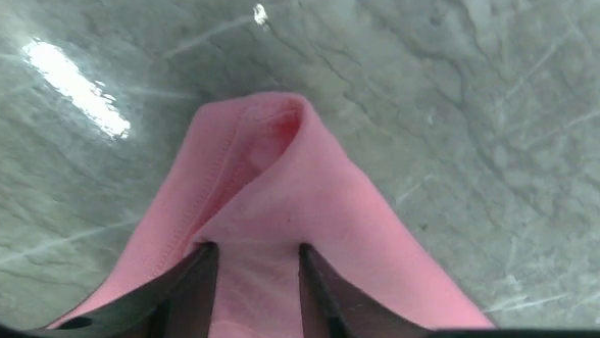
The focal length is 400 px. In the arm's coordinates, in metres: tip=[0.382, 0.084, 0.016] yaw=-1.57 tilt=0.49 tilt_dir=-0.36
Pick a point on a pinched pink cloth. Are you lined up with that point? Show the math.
Pinched pink cloth: at (260, 183)
Going straight down, the gripper lands at: (255, 248)
Offset right in the image ≈ 0.002 m
Offset up in the image ≈ 0.026 m
Image right, in the arm's axes = (cos(yaw), sin(yaw)) = (cos(-1.57), sin(-1.57)) = (0.001, -1.000)
Image up, in the arm's axes = (-sin(yaw), cos(yaw)) = (1.000, 0.001)
Move = offset right × image right + offset up × image up = 0.002 × (0.001, -1.000) + 0.026 × (1.000, 0.001) = (0.026, -0.002) m
New position = tip + move = (0.382, 0.084) + (0.026, -0.002) = (0.408, 0.082) m
Distance to move = √(0.026² + (-0.002)²) = 0.026 m
Lined up (within 0.02 m)? 0.026 ≥ 0.02, so no
